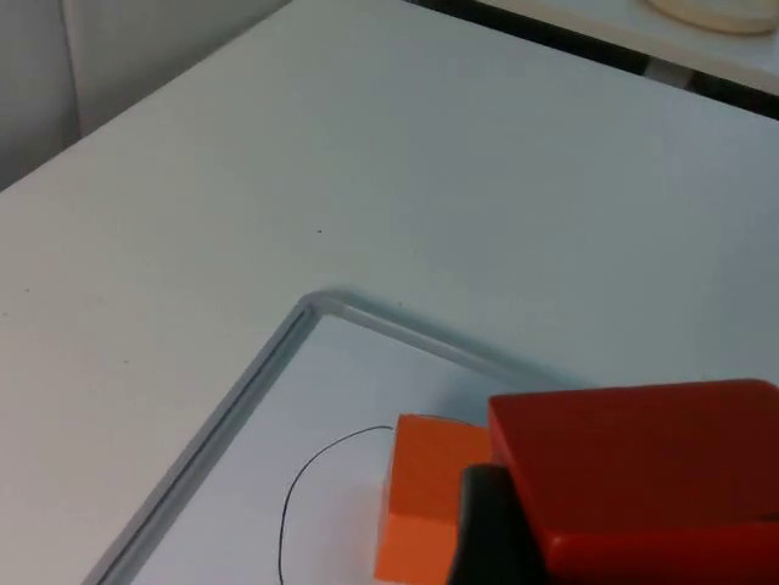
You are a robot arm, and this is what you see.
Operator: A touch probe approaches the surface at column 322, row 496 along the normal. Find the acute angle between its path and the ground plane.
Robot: 89°.
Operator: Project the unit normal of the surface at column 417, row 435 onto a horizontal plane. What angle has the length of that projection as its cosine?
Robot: 85°.
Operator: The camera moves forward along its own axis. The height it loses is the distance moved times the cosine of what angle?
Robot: 48°.
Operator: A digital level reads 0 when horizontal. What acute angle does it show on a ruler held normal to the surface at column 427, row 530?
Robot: 1°.
